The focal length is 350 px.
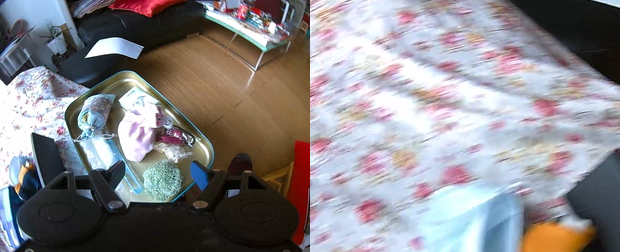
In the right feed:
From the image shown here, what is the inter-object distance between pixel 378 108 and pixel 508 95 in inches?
5.42

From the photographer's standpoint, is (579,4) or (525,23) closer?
(525,23)

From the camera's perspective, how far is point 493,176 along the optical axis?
311 millimetres

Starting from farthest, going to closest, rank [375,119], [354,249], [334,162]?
[375,119] > [334,162] > [354,249]

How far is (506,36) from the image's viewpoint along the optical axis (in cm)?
42.7

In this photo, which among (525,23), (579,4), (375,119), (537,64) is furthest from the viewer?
(579,4)

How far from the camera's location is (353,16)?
438 millimetres

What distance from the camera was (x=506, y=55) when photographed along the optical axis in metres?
0.394

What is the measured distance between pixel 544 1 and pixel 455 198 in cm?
49.4

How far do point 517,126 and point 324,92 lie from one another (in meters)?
0.236

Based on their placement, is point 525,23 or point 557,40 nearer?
point 525,23

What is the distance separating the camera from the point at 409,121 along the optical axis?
0.352 meters

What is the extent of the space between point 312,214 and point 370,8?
0.918ft

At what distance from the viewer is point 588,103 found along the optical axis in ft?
1.138

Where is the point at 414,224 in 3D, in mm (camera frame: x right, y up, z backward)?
(-44, -84, -289)

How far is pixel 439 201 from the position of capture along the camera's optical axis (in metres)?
0.275

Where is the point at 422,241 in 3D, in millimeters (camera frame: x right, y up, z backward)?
(-36, -97, -279)

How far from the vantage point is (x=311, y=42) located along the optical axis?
0.430 meters

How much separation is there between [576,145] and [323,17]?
14.44 inches

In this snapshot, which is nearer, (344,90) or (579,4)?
(344,90)

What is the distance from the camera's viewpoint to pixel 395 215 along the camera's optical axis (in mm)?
295

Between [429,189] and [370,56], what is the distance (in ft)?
0.666

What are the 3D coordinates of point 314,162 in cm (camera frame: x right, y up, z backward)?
(-15.8, -3.4, -33.9)
